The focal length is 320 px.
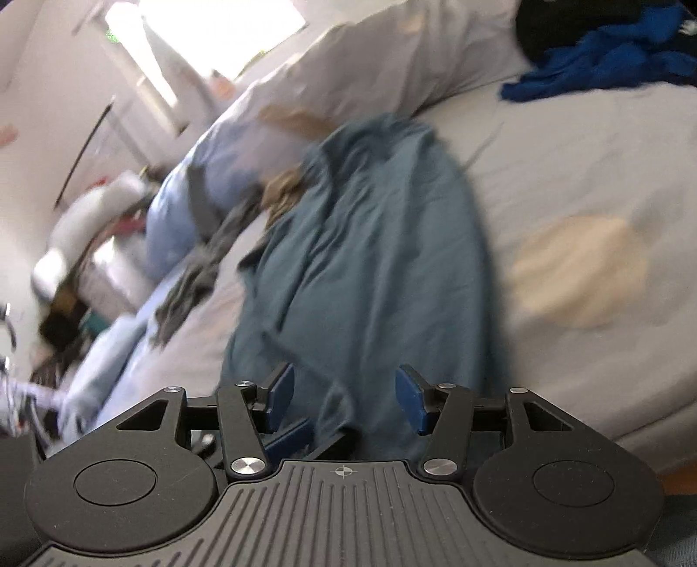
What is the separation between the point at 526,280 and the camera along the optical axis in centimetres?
18.6

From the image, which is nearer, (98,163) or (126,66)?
(126,66)

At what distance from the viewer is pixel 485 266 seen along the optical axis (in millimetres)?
217

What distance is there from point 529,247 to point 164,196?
101.1 cm

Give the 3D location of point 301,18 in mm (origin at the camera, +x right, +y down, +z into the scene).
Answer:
(-187, -1179, 1049)

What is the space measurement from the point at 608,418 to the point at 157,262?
1.209m

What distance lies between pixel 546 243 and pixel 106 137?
2.088 m

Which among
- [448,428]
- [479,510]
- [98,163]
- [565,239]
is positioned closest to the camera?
[479,510]

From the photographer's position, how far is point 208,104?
1.224m

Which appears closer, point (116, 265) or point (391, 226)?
point (391, 226)

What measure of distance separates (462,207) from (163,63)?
5.222ft

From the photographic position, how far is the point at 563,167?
0.255 m

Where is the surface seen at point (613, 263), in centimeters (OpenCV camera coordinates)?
(16.5, -1.7, 15.0)

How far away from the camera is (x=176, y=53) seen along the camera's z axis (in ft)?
3.479

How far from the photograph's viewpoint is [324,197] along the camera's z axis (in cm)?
46.5

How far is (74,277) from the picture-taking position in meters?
1.063

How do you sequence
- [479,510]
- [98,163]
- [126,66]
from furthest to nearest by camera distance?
[98,163] → [126,66] → [479,510]

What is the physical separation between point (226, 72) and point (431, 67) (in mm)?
1117

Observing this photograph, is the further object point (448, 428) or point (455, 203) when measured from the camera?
point (455, 203)

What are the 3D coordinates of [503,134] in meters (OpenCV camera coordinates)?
(0.229, -0.224, 0.390)

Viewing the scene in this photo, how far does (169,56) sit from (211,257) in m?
1.201

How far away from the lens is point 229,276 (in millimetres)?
499

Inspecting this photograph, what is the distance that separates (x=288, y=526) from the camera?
0.041 metres
